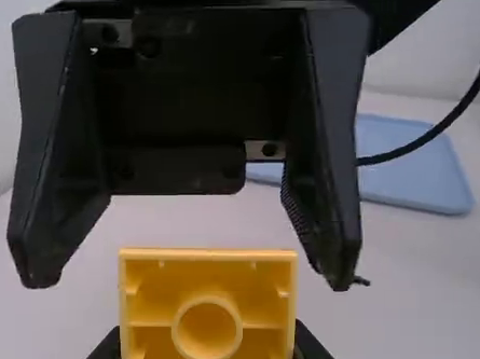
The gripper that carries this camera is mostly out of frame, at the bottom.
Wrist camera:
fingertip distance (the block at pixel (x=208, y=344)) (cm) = 1.6
